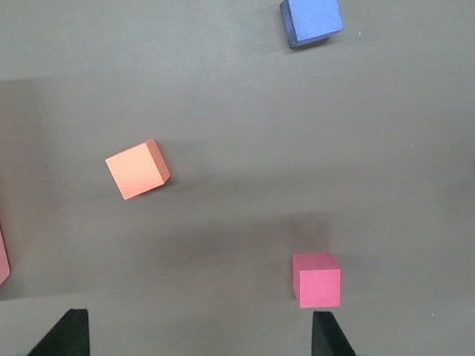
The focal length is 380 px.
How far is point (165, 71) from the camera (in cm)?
53.4
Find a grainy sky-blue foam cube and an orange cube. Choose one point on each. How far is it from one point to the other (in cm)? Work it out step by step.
Grainy sky-blue foam cube: pixel (311, 10), depth ≈ 46.3 cm
Orange cube: pixel (139, 169), depth ≈ 49.8 cm
Offset in the image plane ≈ 29.3 cm
Depth offset = 49.8 - 46.3 = 3.5 cm
Straight-line distance = √(offset in the image plane² + depth offset²) = √(29.3² + 3.5²) = 29.5 cm
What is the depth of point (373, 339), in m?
0.62
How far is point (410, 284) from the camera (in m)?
0.60
